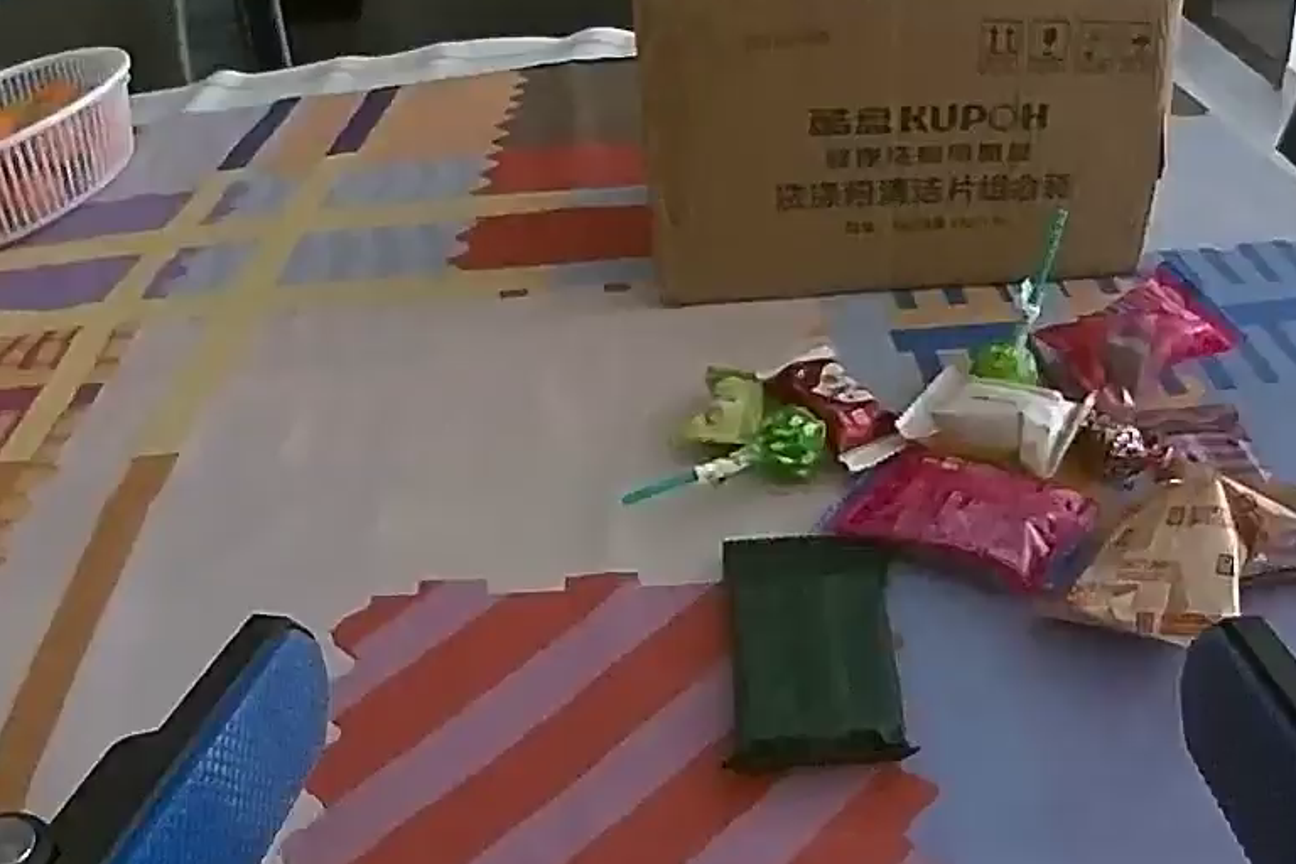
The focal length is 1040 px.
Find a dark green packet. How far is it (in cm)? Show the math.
Location: (809, 601)
Endpoints: (732, 656), (892, 648)
Size in pixels = √((892 − 732)² + (656 − 648)²) = 160 px
Physical size ≈ 4.8 cm
Distance = focal length × physical size ÷ size in pixels = 1040 × 4.8 ÷ 160 = 31.2 cm
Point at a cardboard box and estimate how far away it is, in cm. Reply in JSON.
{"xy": [873, 98], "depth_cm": 41.8}
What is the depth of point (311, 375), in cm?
43.8
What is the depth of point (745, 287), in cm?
46.8
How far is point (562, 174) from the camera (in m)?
0.606
